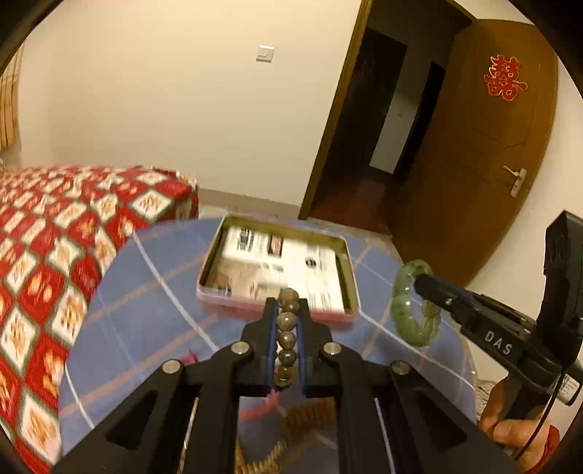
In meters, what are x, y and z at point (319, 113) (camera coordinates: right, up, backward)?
(0.200, 0.778, -1.109)

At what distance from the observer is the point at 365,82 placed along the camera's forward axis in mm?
2095

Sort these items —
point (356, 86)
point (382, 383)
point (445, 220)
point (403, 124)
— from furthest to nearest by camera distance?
point (403, 124) → point (356, 86) → point (445, 220) → point (382, 383)

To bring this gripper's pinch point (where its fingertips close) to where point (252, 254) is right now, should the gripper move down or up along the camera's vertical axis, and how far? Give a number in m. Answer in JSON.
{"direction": "up", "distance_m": 0.025}

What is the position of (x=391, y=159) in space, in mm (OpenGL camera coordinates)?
(1541, 1290, -2789)

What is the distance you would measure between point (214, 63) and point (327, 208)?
1.379 meters

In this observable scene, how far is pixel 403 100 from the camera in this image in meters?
2.196

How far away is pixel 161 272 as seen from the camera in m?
0.278

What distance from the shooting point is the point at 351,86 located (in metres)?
2.146

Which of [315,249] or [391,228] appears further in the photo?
[391,228]

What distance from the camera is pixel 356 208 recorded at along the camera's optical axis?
194.9cm

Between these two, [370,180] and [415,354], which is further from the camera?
[370,180]

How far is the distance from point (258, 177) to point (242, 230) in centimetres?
111.3

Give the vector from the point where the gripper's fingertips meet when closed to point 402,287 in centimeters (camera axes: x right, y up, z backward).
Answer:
(8.4, 0.7, -1.2)

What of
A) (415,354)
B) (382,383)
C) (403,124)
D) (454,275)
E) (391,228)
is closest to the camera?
(382,383)

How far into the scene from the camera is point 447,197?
1.093m

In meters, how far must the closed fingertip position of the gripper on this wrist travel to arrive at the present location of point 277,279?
0.193

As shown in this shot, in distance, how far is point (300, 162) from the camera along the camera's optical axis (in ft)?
4.315

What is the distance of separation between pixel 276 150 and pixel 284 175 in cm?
17.7

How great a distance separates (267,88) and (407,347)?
1.304m

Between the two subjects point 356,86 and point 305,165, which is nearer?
point 305,165

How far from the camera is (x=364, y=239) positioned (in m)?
1.588

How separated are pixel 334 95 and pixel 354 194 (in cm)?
130.0

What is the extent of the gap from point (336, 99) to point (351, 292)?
1.198m

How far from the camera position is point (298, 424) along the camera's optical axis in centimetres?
17.4

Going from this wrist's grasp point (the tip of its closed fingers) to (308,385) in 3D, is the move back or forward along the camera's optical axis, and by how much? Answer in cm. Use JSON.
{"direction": "back", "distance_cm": 6.7}

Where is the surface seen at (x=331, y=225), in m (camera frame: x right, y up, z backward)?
(0.343, 0.167, -1.612)
